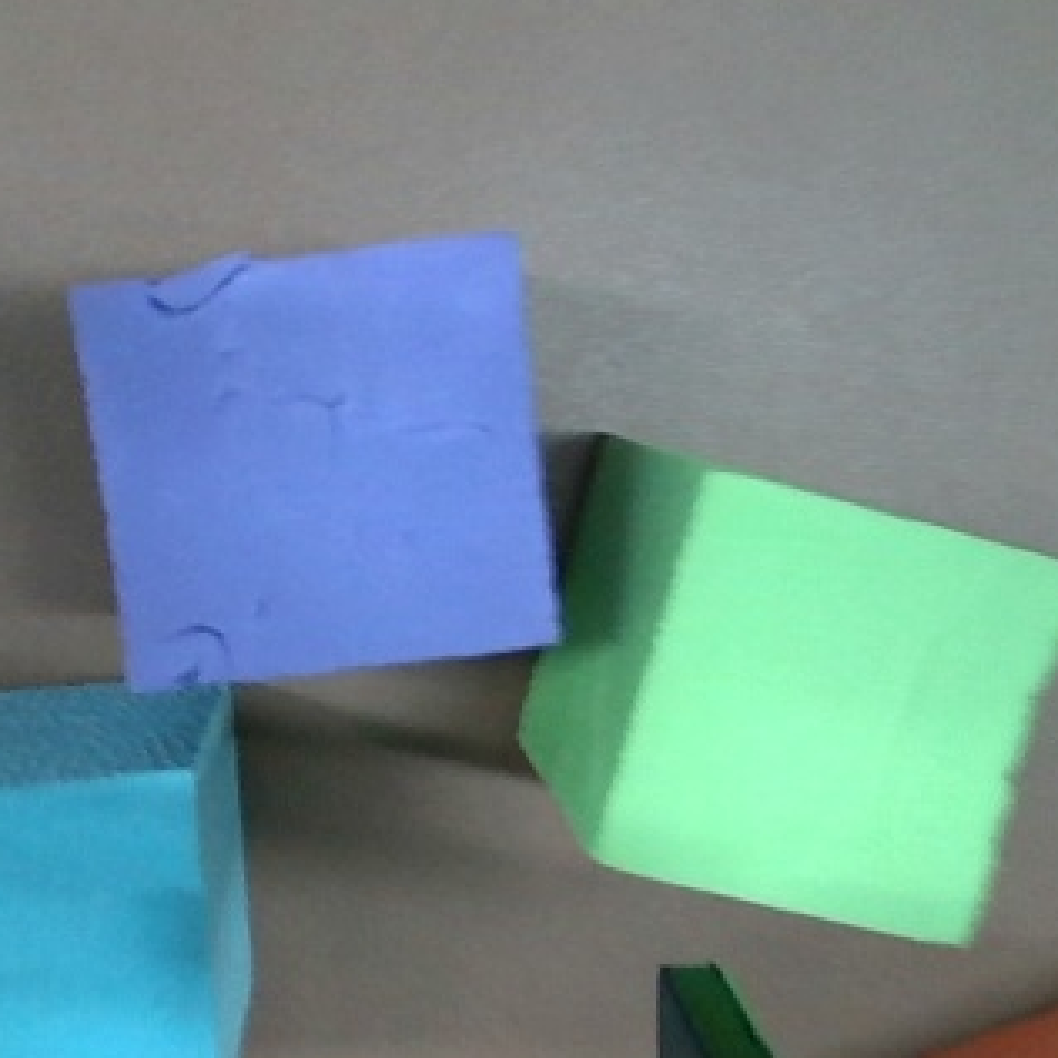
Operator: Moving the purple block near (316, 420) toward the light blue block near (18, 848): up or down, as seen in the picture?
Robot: Down.
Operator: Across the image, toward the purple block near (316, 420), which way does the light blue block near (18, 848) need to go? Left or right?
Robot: Right.
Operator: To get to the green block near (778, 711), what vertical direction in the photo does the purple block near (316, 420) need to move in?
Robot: Down.
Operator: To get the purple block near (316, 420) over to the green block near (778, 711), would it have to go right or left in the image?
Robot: Right.
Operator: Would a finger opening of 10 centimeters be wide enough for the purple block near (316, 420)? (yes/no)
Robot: Yes.
